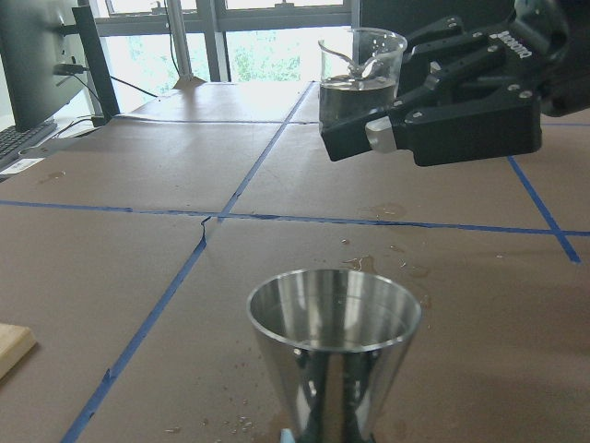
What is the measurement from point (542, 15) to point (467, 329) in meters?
0.245

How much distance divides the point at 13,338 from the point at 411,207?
1.467ft

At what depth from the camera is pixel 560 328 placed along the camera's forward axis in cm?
35.9

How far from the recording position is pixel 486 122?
185 mm

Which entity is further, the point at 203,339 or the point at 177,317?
the point at 177,317

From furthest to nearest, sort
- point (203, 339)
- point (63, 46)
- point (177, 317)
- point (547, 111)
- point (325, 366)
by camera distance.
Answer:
1. point (63, 46)
2. point (177, 317)
3. point (203, 339)
4. point (547, 111)
5. point (325, 366)

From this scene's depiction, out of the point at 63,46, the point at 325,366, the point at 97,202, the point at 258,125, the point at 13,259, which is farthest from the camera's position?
the point at 63,46

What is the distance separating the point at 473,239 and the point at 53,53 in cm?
92.3

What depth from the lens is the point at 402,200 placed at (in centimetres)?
56.9

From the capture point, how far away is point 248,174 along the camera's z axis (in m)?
0.671

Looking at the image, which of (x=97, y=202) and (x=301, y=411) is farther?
(x=97, y=202)

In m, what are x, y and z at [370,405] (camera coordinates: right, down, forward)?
(0.035, 0.085, 0.200)

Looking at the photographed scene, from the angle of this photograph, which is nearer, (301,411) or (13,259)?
(301,411)

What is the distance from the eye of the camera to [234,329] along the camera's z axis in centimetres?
37.6

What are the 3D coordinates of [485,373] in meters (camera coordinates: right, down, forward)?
(0.143, 0.113, 0.323)

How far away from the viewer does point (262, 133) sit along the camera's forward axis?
84.4 cm

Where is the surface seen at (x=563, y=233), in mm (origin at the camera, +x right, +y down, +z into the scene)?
(303, 10, 483)

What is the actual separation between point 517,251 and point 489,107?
12.57 inches

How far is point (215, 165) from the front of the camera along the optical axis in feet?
2.335

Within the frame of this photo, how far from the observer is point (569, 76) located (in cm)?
21.0

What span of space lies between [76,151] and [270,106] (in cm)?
43.1

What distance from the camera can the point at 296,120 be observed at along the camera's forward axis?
2.972 feet

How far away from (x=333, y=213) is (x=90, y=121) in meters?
1.004
